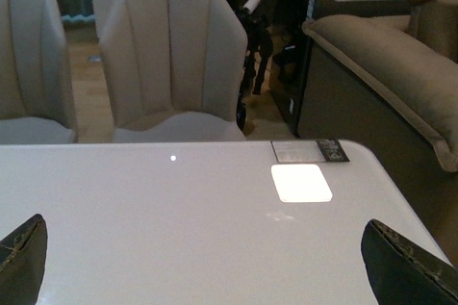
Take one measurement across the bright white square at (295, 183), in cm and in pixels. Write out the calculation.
True size ≈ 9.2 cm
Edges: (276, 184), (326, 182)
Size in the image = sqrt((326 - 276)^2 + (184 - 182)^2) = 50 px
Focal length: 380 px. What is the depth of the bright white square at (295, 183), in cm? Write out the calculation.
Distance = focal length * true size / size in the image = 380 * 9.2 / 50 = 69.9 cm
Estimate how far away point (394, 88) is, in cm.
118.3
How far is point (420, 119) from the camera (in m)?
1.057
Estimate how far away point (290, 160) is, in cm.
74.4
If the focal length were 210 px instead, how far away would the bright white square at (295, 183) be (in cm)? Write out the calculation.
Distance = focal length * true size / size in the image = 210 * 9.2 / 50 = 38.6 cm
